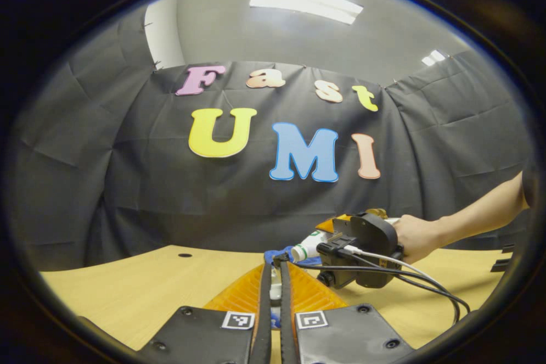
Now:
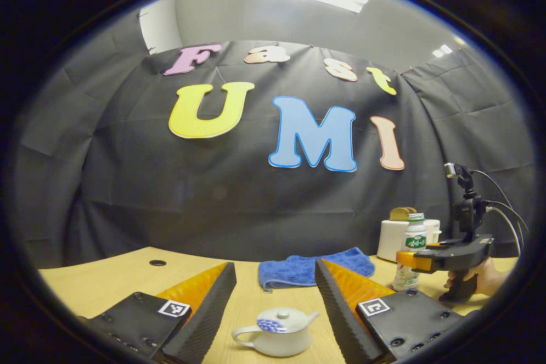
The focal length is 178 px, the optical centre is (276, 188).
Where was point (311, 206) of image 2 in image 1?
[302, 209]
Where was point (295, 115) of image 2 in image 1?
[289, 138]
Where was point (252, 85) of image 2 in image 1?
[255, 111]
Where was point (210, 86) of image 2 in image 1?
[221, 111]
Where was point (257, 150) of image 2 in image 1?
[261, 166]
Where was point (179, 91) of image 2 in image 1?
[193, 114]
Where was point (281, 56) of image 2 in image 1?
[277, 81]
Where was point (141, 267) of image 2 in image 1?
[171, 258]
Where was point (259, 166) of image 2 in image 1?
[262, 179]
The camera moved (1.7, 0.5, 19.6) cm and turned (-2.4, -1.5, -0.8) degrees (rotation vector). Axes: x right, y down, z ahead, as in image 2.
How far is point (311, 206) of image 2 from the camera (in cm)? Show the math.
Match in image 1: (302, 209)
Lens distortion: small
Corrected for the turn = (302, 209) rotated by (2.4, 1.5, 0.8) degrees = (306, 202)
Parallax in x = 306 − 311 = -5 px, too small to triangulate
Depth by eye ≈ 60.2 cm
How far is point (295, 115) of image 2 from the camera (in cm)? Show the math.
Match in image 1: (289, 138)
Lens distortion: too large to triangulate
Depth by eye ≈ 62.7 cm
